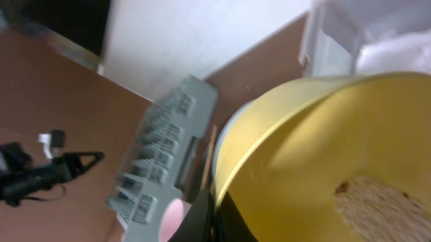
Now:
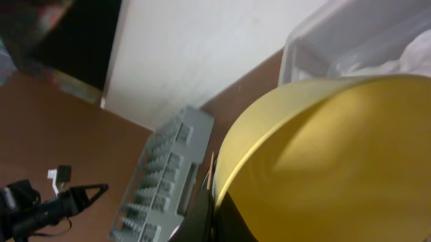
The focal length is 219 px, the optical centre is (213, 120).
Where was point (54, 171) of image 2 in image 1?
[46, 135]
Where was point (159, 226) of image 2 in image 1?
[155, 198]
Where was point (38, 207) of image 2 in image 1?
[30, 171]
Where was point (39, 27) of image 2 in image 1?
out of view
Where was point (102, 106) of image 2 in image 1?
[100, 73]
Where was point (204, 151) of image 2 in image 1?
[205, 125]
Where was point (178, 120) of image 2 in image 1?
[179, 91]
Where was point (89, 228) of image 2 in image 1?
[86, 195]
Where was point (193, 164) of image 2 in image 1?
[193, 137]
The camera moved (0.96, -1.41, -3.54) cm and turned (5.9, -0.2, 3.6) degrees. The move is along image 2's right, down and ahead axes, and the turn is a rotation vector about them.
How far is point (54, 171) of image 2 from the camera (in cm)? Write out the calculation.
In image 1: (46, 135)
Lens distortion: small
Corrected for the turn = (46, 135) rotated by (-5.9, 0.2, -3.6) degrees = (47, 168)
Parallax in x = 47 − 54 = -7 px, too small to triangulate
Depth by eye ≈ 56.2 cm
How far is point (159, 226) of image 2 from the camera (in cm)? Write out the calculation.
In image 1: (155, 198)
Lens distortion: small
Corrected for the turn = (155, 198) rotated by (-5.9, 0.2, -3.6) degrees = (159, 228)
Parallax in y = 228 − 226 = 2 px, too small to triangulate
Depth by eye ≈ 54.1 cm
